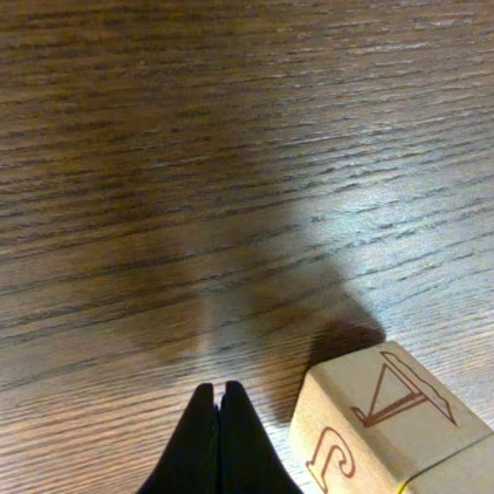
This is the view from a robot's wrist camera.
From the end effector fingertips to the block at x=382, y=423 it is 3.5 centimeters.
